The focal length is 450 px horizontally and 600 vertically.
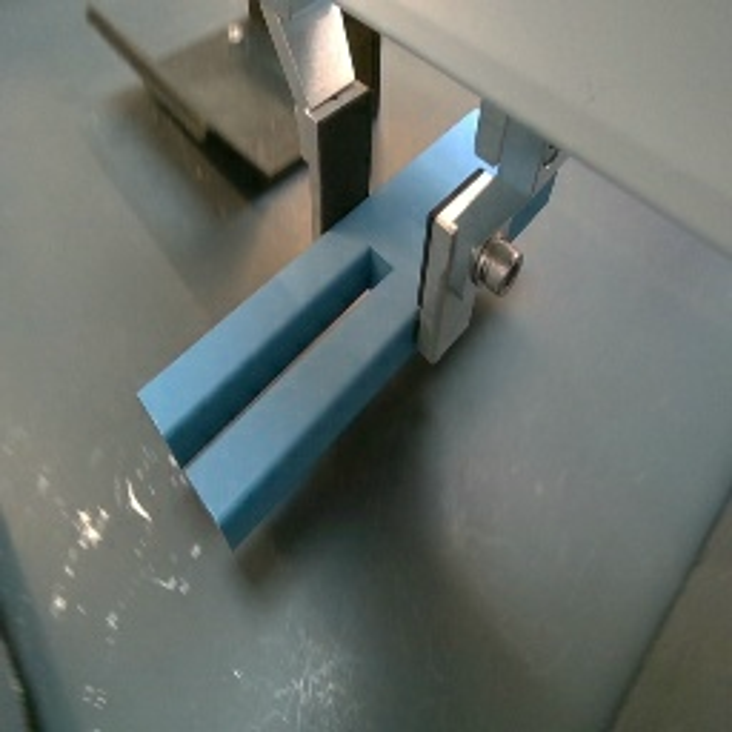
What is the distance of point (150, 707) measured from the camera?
0.122 metres

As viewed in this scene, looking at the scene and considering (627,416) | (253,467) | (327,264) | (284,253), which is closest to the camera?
(253,467)

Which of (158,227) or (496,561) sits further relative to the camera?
(158,227)

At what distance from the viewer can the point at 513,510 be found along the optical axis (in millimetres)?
148

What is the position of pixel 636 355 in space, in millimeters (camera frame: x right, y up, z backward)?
(112, 4, -178)

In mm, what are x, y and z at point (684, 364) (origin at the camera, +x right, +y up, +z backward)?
(130, 1, -176)

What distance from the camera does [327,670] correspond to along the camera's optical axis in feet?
0.413

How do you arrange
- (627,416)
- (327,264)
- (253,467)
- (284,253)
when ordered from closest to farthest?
(253,467) → (327,264) → (627,416) → (284,253)

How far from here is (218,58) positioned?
273 millimetres

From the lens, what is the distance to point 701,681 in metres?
0.109

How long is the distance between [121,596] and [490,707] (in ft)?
0.363

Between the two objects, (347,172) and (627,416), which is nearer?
(347,172)

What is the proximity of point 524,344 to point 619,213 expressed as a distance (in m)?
0.088

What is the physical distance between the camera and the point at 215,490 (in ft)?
0.348

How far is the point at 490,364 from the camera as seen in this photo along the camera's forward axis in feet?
0.577

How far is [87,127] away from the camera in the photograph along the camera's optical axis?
252 mm

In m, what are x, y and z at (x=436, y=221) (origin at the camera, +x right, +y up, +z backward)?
(0.019, 0.026, -0.106)

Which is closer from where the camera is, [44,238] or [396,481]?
[396,481]

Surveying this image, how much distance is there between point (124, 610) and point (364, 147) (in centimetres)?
12.9

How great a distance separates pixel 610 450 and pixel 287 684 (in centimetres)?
12.3

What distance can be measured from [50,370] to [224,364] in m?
0.100

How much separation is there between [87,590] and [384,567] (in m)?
0.091

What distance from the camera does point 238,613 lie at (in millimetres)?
133
